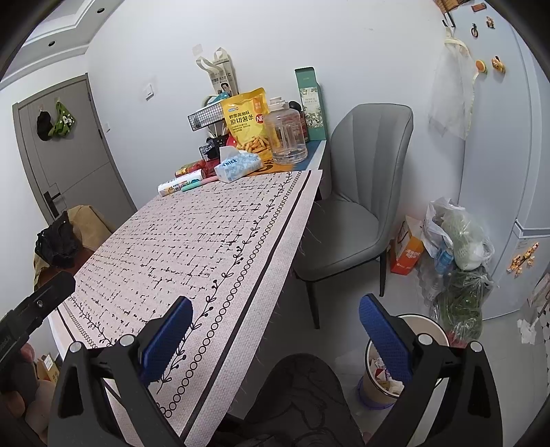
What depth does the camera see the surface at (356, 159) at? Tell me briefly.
I'd estimate 83.8cm.
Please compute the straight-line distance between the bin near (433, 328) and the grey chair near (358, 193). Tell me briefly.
Looks like 67.6cm.
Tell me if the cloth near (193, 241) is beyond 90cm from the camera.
No
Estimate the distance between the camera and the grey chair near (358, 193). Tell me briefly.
91.3cm.
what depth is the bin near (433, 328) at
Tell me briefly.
Maybe 41.3cm.
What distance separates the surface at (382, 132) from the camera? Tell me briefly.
Looks like 64.4cm.
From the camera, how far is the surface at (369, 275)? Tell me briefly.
It's 110.6cm away.
